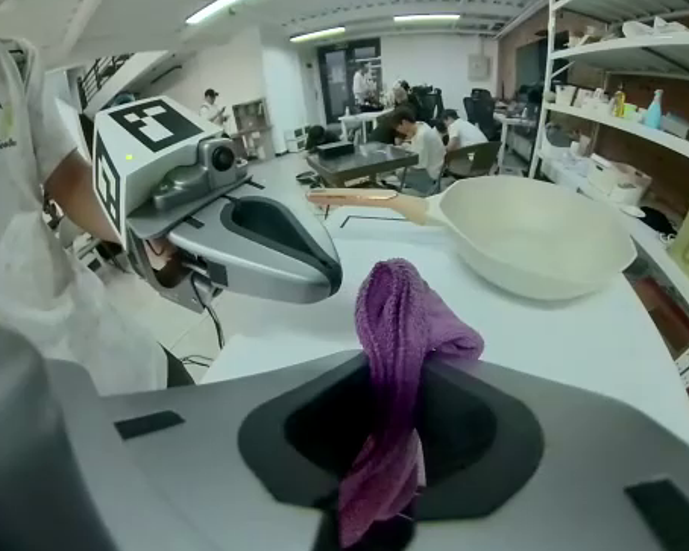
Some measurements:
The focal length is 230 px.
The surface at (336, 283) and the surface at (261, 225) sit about 0.07 meters from each other.
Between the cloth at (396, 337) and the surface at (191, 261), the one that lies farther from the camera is the surface at (191, 261).
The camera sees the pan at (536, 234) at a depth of 0.34 meters.
